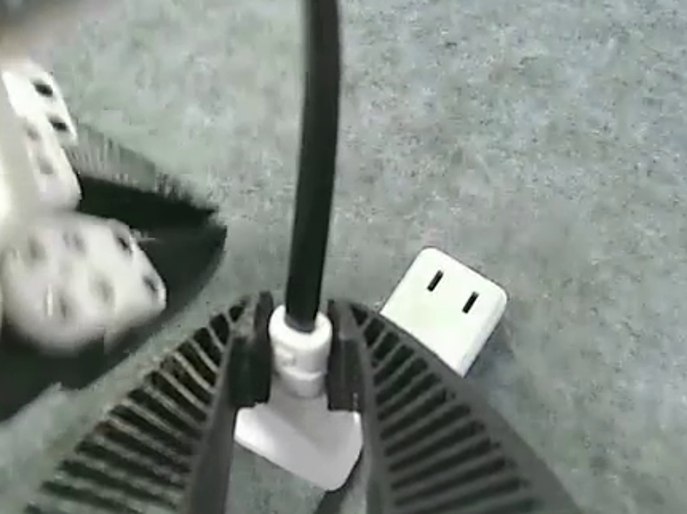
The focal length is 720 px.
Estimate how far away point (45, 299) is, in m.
0.121
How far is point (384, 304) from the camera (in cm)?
24.9
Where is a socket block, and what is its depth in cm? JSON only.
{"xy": [444, 305], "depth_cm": 22.4}
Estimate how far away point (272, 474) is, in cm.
21.6
